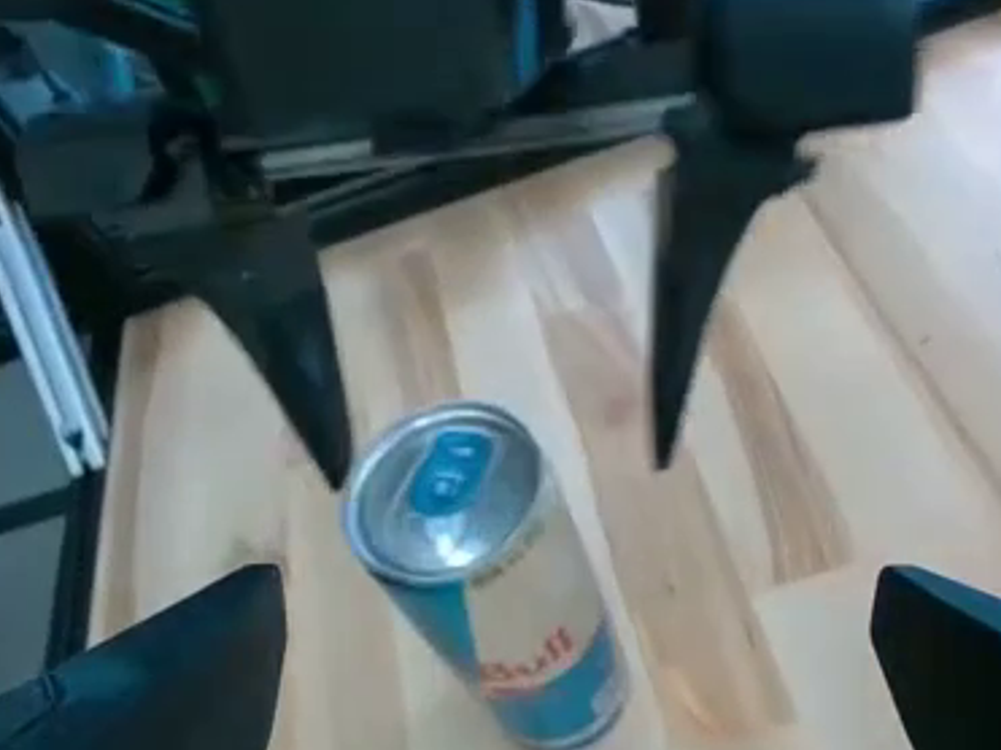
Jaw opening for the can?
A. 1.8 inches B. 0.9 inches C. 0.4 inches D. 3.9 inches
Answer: A. 1.8 inches
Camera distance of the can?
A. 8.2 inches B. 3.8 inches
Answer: A. 8.2 inches
